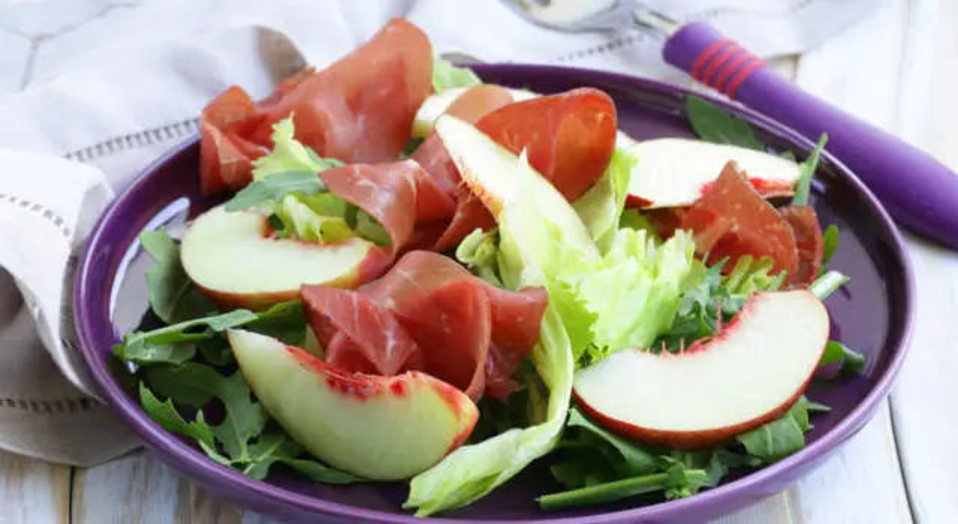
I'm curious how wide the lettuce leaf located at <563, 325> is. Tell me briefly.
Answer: My estimate is 2.3 inches.
